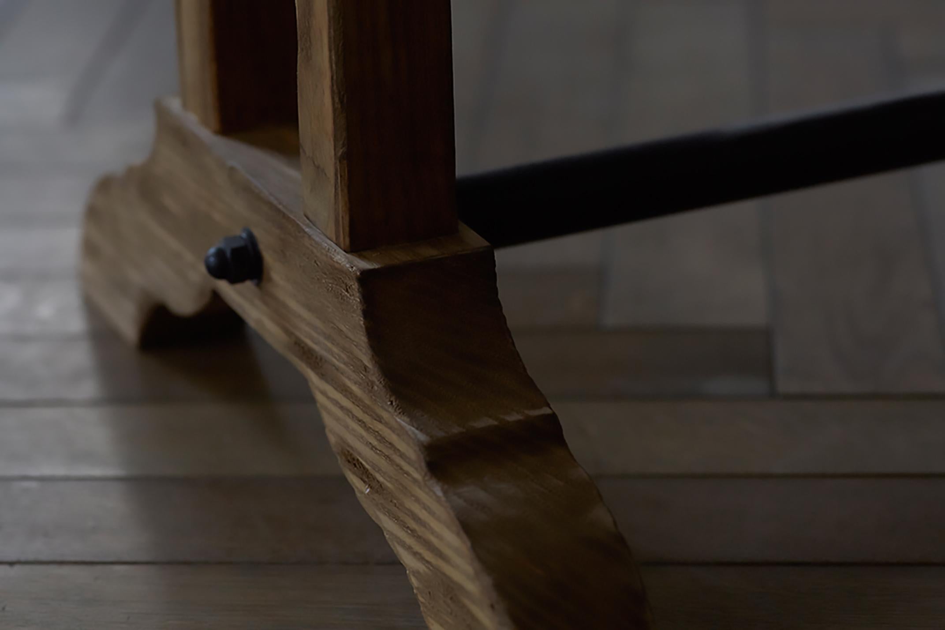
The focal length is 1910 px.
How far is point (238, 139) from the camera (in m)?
1.04
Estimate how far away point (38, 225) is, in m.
1.36
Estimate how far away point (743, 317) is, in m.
1.22
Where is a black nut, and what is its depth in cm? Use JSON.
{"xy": [235, 259], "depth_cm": 98.3}
